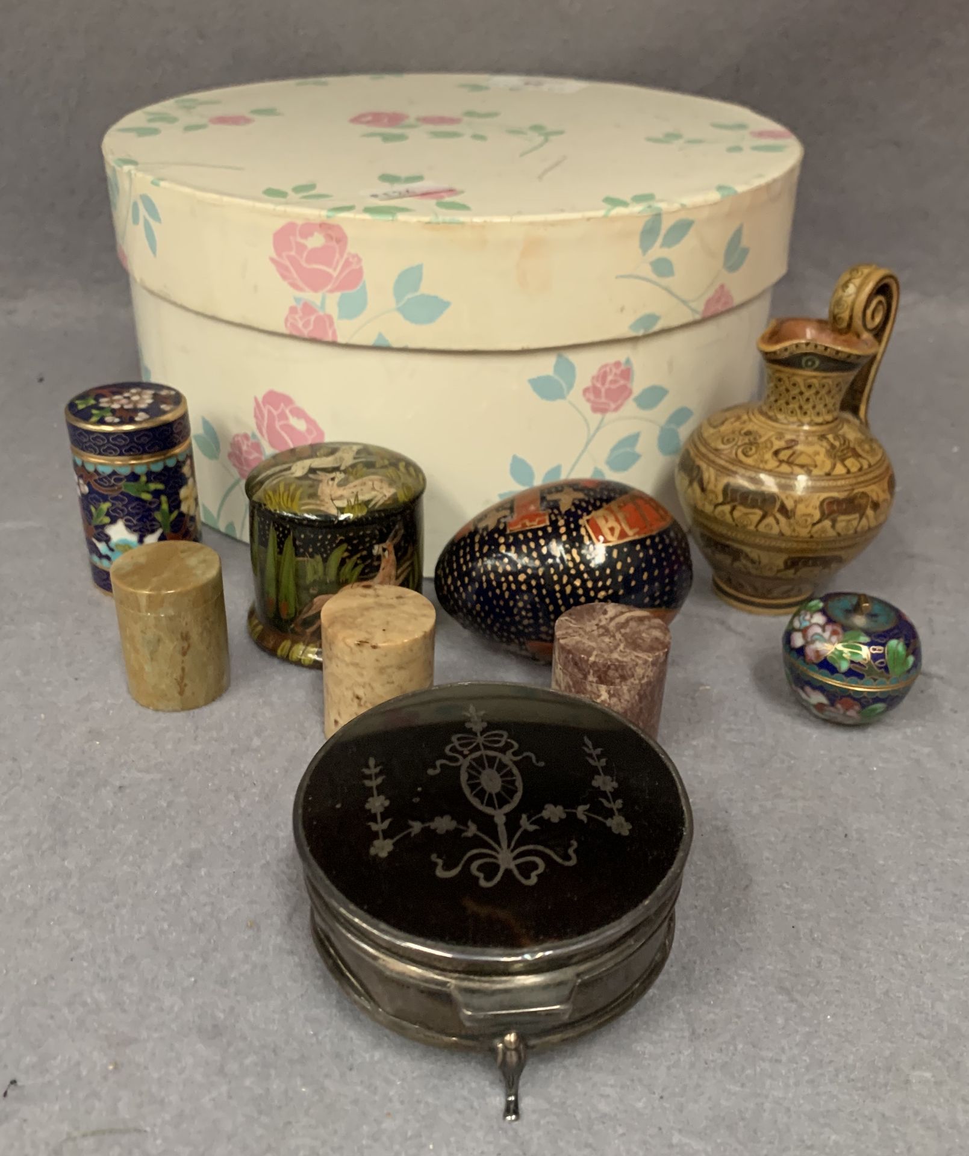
(1) I'd like the distance from the camera to the blue cloisonné box lid at (127, 419). (Unit: cm) Just the number.
Solution: 53.3
(2) How far away does the cream stone cylinder at (173, 624) sit from the point where this was shot? (Unit: cm) Just the number.
Solution: 49.8
(3) If I'm looking through this camera, how far away is the black lacquered egg at (561, 560)? (Unit: cm) Just the number.
Solution: 50.4
(4) Say the depth of the spot at pixel (170, 748). (Unit: cm) Just the number.
Solution: 50.3
(5) Tell me the distance from the viewpoint to the spot at pixel (281, 876). (Unit: cm) Just the number.
Solution: 46.3
